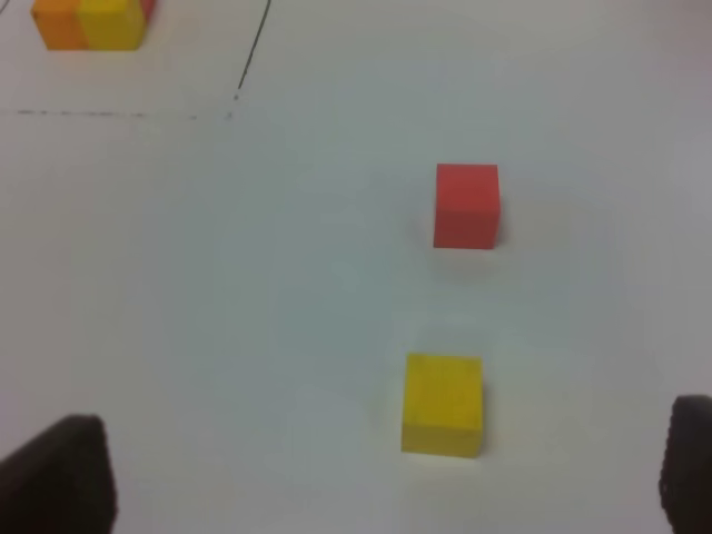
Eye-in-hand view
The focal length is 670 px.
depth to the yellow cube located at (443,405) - 34.5 centimeters
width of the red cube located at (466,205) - 4.1 centimeters
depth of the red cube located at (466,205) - 42.8 centimeters
